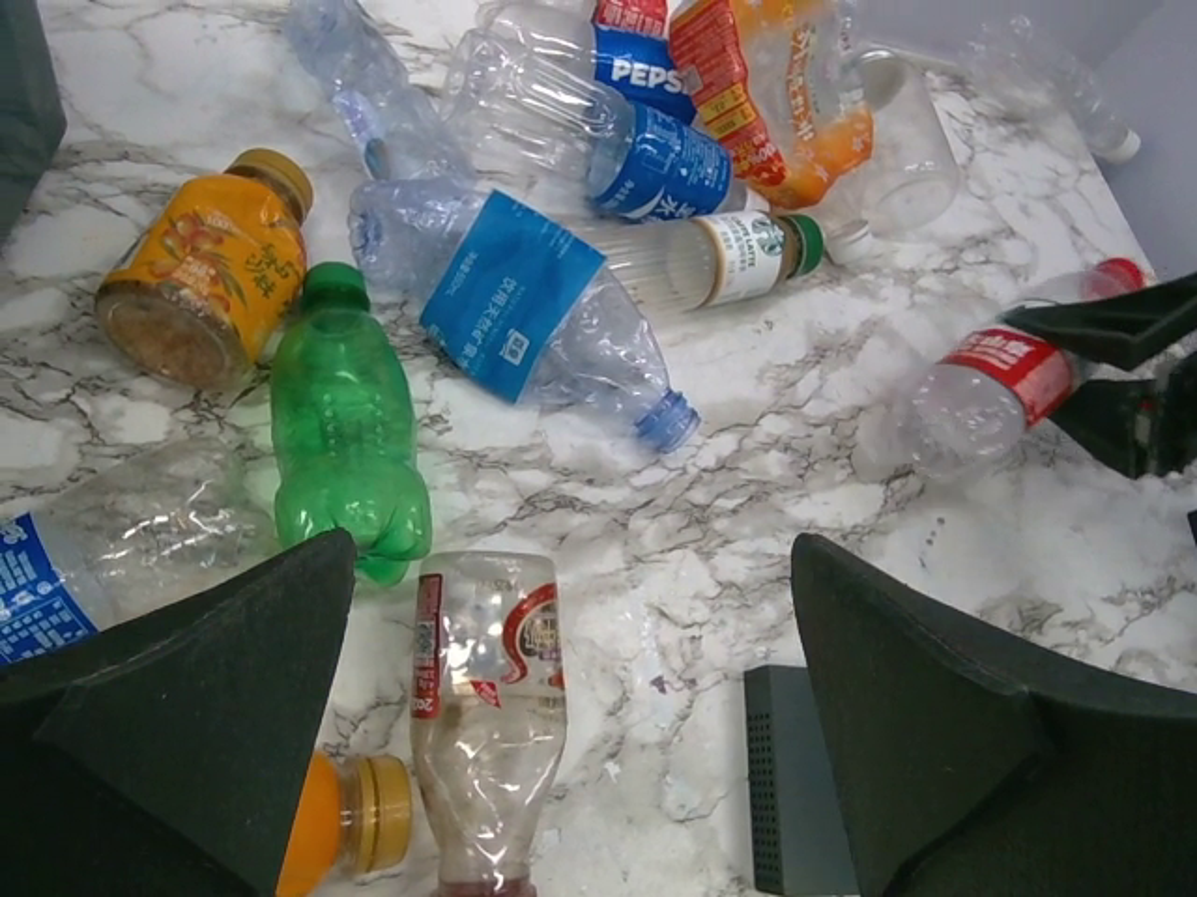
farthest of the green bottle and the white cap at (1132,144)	The white cap.
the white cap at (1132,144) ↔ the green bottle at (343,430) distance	79.8 centimeters.
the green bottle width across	5.7 centimeters.
